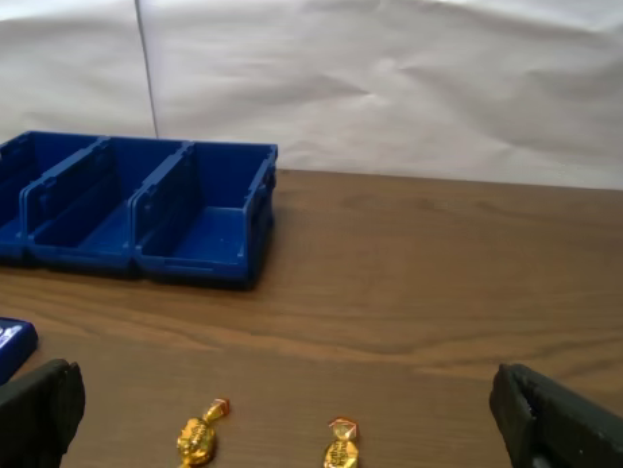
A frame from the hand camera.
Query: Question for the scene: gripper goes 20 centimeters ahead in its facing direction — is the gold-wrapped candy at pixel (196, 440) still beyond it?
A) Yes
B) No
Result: B
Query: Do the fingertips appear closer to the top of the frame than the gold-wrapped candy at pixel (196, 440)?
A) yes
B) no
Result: A
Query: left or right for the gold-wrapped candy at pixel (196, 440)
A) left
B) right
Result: A
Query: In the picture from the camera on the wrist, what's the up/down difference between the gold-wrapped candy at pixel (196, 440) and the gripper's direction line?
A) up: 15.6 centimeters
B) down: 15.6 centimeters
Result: B
